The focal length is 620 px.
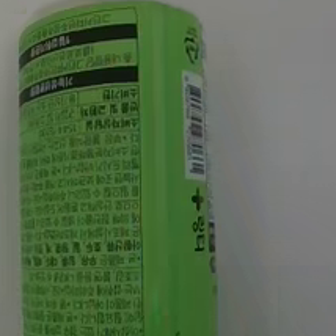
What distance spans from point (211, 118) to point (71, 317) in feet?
0.319

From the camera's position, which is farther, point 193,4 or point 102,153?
point 193,4

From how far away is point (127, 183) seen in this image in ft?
0.580

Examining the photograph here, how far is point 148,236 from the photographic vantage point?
17.6 cm

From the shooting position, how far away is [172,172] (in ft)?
0.597

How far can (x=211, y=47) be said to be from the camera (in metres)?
0.239

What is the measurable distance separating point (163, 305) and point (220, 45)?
4.32 inches

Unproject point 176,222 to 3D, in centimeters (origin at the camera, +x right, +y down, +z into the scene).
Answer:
(0.2, 1.6, 18.1)

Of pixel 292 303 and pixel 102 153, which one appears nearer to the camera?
pixel 102 153

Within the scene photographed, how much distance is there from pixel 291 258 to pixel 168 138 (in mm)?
78

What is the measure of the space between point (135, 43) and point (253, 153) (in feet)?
0.246

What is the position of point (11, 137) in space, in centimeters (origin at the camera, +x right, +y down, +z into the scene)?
(-6.1, -1.2, 23.8)

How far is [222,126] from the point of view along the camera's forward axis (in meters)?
0.236

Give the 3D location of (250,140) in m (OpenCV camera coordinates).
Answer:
(0.031, -0.010, 0.236)

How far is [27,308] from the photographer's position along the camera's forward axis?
18.9cm

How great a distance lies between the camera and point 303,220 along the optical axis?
23.1cm

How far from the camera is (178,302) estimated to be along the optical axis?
0.178 metres

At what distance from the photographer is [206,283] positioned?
0.620 ft

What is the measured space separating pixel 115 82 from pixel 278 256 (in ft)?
0.313

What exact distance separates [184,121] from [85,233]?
45 mm
